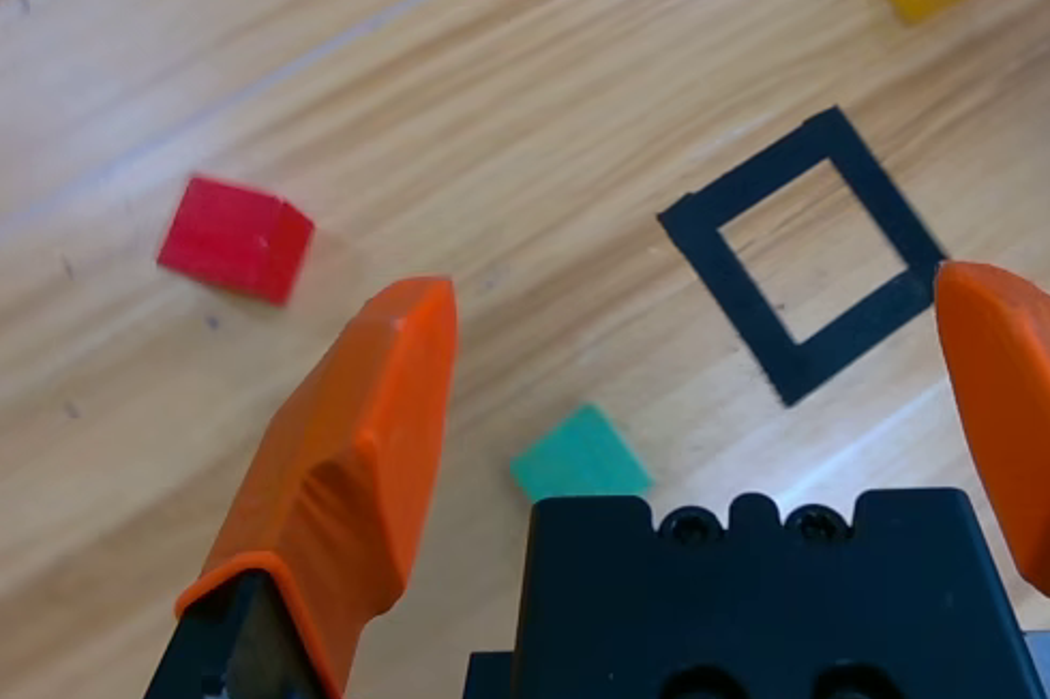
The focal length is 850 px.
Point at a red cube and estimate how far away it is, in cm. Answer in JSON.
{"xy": [234, 236], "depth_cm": 33.4}
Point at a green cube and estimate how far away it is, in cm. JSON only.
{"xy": [583, 459], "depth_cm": 31.7}
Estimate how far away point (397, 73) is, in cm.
39.7
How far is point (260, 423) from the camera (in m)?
0.357
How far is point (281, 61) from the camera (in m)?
0.396
